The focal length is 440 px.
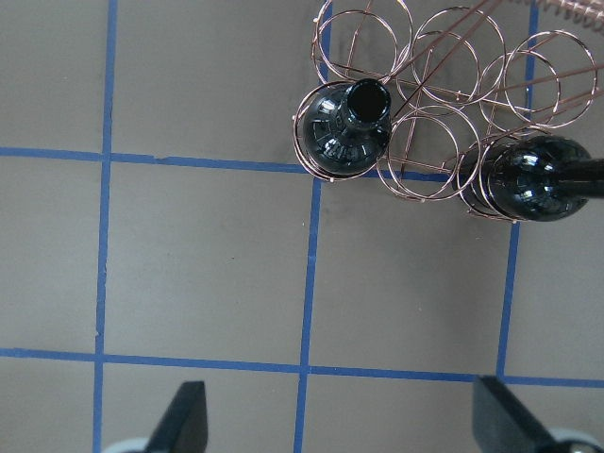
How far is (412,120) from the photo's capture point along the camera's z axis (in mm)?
505

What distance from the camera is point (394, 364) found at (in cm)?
52.9

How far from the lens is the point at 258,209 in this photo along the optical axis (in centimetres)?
51.1

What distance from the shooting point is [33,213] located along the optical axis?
0.51m

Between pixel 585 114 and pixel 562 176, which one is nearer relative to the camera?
pixel 562 176

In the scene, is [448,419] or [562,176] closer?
[562,176]

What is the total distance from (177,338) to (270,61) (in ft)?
1.12

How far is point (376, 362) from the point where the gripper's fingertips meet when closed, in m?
0.39

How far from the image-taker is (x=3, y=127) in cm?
49.8

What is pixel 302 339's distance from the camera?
0.52 m

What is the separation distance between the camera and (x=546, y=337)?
1.735 feet

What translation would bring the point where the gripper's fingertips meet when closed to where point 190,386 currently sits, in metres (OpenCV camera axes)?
(-0.048, -0.009, -0.022)

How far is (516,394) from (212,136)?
1.579ft

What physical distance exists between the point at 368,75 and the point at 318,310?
28.1cm

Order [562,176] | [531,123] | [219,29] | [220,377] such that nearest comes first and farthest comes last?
[562,176], [531,123], [219,29], [220,377]

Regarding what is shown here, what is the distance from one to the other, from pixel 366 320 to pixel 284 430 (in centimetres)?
17.0

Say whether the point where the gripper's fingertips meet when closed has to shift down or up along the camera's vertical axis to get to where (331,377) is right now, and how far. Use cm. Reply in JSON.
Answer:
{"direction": "down", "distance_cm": 12.7}

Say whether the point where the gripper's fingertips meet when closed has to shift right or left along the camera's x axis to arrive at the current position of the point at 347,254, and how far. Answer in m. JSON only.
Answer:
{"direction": "right", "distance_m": 0.037}

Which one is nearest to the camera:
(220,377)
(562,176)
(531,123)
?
(562,176)

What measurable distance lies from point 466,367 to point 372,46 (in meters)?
0.40

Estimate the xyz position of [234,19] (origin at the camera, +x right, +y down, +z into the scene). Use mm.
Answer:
(-83, -231, 493)

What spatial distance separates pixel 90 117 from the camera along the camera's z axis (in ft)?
1.64

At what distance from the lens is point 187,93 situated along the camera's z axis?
0.50m

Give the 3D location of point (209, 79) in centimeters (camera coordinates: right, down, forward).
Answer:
(-11.2, -16.5, 49.8)

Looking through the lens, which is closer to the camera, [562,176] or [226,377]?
[562,176]

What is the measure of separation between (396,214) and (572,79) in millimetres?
259

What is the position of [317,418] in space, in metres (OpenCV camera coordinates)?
(0.012, 0.238, 0.533)
